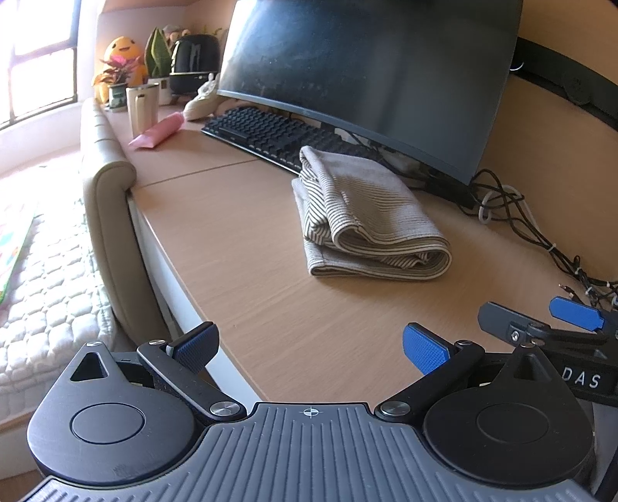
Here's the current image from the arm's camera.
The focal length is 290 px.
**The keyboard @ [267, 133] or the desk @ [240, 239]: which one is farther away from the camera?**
the keyboard

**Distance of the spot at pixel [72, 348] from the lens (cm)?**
46.2 centimetres

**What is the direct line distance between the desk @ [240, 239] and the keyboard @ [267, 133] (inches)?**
12.5 inches

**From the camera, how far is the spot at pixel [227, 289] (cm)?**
27.8 centimetres

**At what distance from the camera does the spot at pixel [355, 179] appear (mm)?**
335 millimetres

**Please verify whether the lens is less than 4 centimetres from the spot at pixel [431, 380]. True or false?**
false

